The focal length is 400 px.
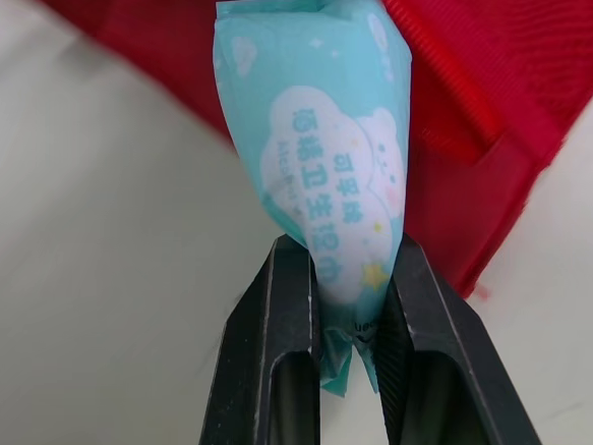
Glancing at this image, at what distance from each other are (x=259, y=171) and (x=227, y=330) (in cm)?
2.7

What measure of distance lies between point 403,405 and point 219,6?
3.20 inches

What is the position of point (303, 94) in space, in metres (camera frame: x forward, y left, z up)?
(0.066, -0.001, 0.022)

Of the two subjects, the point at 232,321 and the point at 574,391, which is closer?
the point at 232,321

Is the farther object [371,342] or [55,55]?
[55,55]

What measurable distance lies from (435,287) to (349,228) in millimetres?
17

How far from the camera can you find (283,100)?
66mm

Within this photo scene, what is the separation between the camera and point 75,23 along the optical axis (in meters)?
0.126

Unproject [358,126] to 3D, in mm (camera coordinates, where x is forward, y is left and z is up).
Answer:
(65, -10, 16)

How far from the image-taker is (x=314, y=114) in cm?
6.5

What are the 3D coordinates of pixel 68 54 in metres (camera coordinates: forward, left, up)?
(0.129, 0.076, 0.056)

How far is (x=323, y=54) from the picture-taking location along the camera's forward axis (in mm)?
68

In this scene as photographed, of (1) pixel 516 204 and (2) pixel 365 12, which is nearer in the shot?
(2) pixel 365 12

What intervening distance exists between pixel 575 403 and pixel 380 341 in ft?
0.242

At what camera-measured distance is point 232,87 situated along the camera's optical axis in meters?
0.072

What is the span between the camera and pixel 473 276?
0.360 feet

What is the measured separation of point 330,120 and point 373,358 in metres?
0.042

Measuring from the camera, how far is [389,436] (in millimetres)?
68

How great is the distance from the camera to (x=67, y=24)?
12.8 centimetres

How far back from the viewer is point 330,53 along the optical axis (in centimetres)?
6.8
